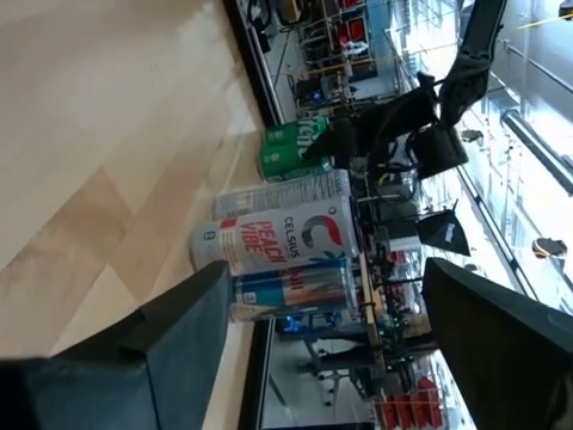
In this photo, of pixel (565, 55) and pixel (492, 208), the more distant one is pixel (492, 208).
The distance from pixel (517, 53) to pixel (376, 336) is 3.26 metres.
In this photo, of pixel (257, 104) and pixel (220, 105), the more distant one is pixel (257, 104).
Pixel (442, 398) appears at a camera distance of 3.75 metres.
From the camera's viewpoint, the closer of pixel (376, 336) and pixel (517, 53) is pixel (376, 336).
